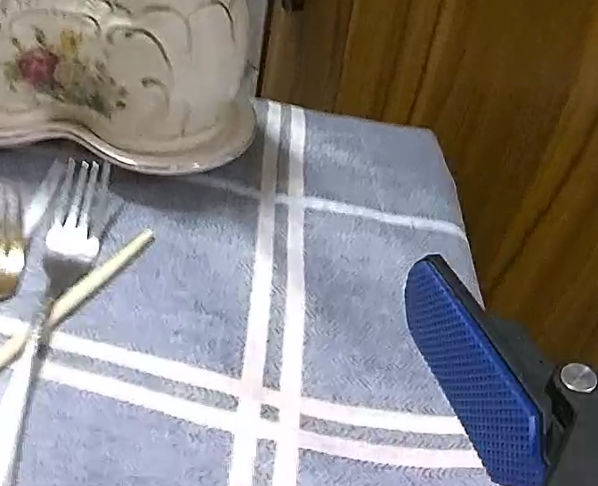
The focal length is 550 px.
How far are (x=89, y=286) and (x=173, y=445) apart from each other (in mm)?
80

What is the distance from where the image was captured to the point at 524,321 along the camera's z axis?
44.7 cm

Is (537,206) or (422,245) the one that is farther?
(537,206)

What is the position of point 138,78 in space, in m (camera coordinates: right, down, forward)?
(-0.067, -0.069, 0.216)

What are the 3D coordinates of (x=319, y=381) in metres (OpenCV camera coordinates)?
(0.010, 0.054, 0.210)

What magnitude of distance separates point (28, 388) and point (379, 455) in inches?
5.08

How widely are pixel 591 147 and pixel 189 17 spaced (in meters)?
0.288

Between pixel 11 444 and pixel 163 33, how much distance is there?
17.0 centimetres

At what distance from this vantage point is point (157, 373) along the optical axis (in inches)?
7.84

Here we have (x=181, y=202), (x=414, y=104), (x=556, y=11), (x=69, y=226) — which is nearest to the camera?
(x=69, y=226)

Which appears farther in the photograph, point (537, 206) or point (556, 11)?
point (537, 206)

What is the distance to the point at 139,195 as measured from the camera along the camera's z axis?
265mm

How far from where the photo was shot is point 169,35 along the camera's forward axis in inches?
8.16

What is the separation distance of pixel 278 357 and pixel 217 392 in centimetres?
2.9

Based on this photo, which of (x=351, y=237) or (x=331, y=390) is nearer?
(x=331, y=390)

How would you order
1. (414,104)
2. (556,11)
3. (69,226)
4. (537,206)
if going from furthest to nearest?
1. (414,104)
2. (537,206)
3. (556,11)
4. (69,226)

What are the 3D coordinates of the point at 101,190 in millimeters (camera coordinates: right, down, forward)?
(-98, -25, 262)

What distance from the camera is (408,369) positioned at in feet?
0.722

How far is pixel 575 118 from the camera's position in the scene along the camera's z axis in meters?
0.342

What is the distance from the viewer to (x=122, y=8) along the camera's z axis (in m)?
0.199

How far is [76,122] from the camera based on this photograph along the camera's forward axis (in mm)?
257

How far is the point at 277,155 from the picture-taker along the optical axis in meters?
0.305

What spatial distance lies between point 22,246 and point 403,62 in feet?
1.056
